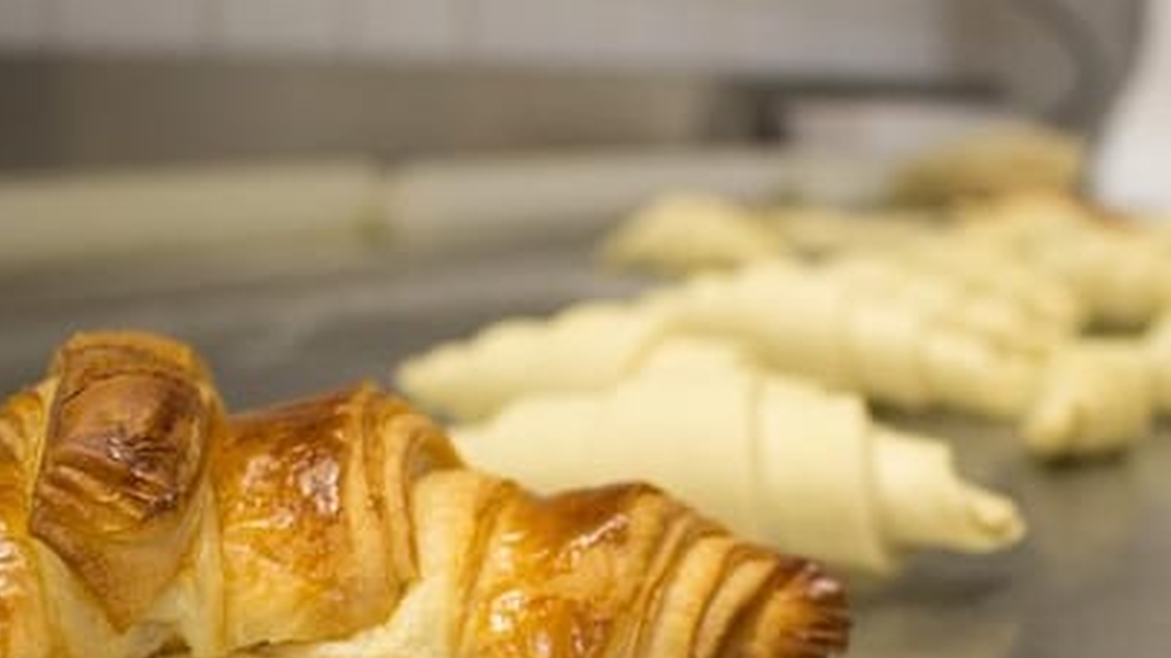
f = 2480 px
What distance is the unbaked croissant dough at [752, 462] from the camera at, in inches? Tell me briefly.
Estimated at 21.6 inches.
